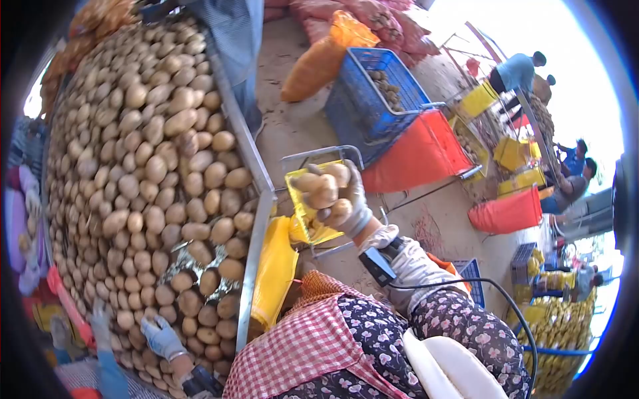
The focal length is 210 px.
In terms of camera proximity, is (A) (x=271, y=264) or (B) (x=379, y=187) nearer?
(A) (x=271, y=264)

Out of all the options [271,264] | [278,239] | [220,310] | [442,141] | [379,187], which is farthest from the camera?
[379,187]

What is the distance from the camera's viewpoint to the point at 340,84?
1105 millimetres

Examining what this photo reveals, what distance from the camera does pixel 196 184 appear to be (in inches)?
15.86

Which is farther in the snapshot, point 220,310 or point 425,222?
point 425,222

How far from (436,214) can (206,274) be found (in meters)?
1.590

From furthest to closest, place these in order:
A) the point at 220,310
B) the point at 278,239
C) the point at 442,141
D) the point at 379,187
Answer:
the point at 379,187, the point at 442,141, the point at 278,239, the point at 220,310

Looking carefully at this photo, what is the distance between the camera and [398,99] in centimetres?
111.0

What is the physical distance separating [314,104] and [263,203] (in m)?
1.260

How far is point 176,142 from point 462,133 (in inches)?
80.51

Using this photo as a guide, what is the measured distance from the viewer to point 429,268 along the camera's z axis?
30.8 cm

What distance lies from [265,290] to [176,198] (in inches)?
13.78

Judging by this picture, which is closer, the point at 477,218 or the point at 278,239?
the point at 278,239

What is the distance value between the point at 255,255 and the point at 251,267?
0.027 m

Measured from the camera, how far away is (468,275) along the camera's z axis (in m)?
1.157

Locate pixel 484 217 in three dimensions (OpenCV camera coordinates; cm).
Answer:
(152.9, 11.2, 139.7)

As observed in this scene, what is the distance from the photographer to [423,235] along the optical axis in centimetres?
137.7

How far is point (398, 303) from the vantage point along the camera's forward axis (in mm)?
318

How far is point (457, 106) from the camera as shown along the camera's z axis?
1.515 m

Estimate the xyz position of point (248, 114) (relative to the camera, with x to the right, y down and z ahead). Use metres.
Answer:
(-0.379, -0.504, 1.010)

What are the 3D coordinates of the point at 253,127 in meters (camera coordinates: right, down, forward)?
(-0.373, -0.461, 1.118)

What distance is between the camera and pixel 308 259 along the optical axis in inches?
48.43

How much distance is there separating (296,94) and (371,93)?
68.1cm
